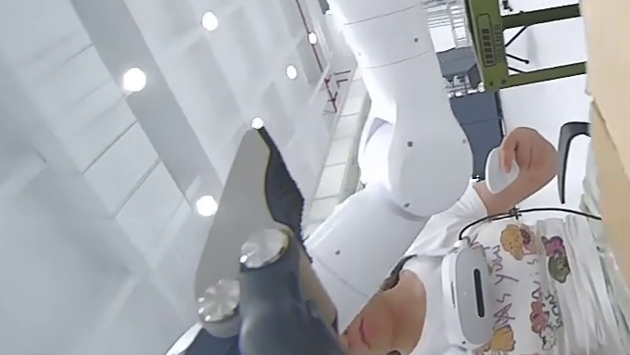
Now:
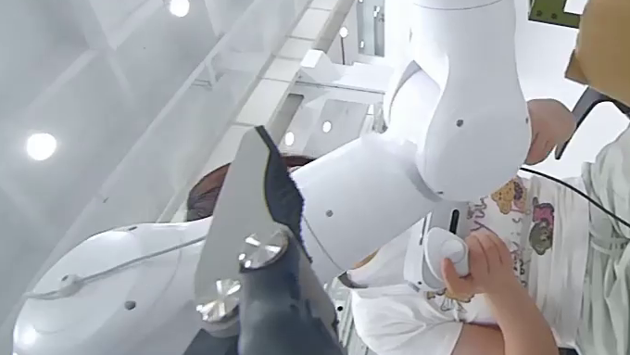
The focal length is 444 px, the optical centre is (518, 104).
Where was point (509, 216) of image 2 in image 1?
[523, 261]
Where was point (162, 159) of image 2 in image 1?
out of view
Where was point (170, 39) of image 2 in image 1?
[205, 238]
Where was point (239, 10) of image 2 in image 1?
hidden
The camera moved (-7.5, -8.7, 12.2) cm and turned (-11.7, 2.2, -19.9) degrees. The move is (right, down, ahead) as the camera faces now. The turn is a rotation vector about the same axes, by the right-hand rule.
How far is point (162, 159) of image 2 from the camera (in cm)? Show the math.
Match in image 1: out of view, so can't triangulate
Depth ≈ 429.0 cm
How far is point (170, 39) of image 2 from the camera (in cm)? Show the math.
Match in image 1: (205, 238)
Lens distortion: too large to triangulate
Depth ≈ 456.1 cm
